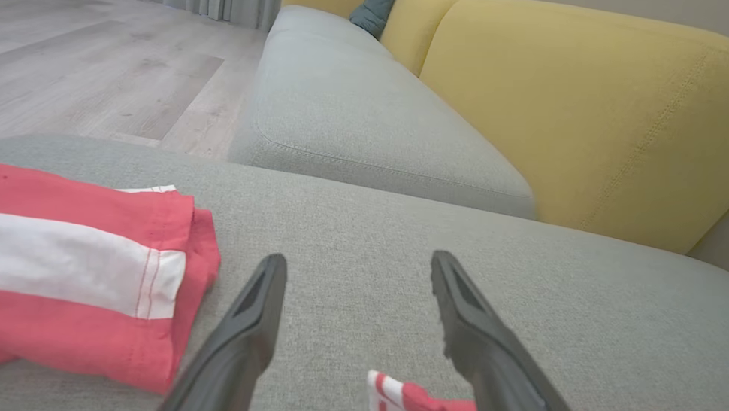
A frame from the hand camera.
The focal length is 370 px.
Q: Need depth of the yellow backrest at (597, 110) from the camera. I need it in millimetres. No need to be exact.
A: 682 millimetres
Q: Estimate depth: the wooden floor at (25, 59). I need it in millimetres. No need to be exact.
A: 1373 millimetres
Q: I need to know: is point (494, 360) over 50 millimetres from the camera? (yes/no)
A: yes
